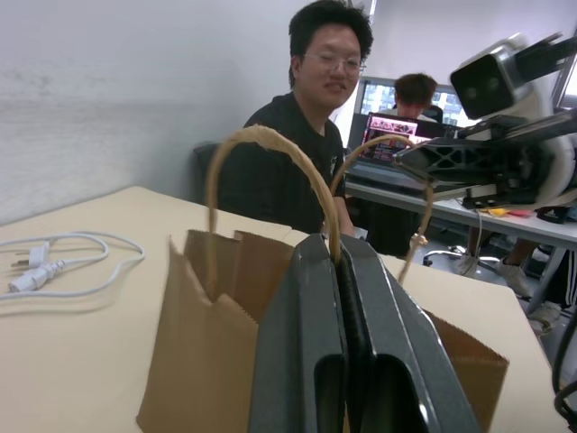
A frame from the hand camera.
> How far is the surface at 247,238 from the surface at 458,186?
A: 16 cm
B: 30 cm
A: 16 cm
> How far is the surface at 81,289 from the surface at 317,312?
A: 48 cm
B: 180 cm
C: 93 cm
A: 48 cm
> How far is the surface at 333,45 from the surface at 88,160?
A: 108 cm
B: 61 cm
C: 192 cm
B: 61 cm
> Which has more distance from the camera: the surface at 224,299 or the surface at 247,238?
A: the surface at 224,299
B: the surface at 247,238
B: the surface at 247,238
> Give the depth of the surface at 88,160 relative to the camera.
A: 75 cm
B: 35 cm
A: 75 cm
> In terms of distance from the camera, by what margin does the surface at 458,186 exceed the surface at 317,312?
A: 19 cm
B: 177 cm
C: 85 cm
D: 41 cm
A: 19 cm
> For my depth test, please say which of the surface at 333,45 and the surface at 81,289 is the farther object.
A: the surface at 333,45
B: the surface at 81,289
A: the surface at 333,45
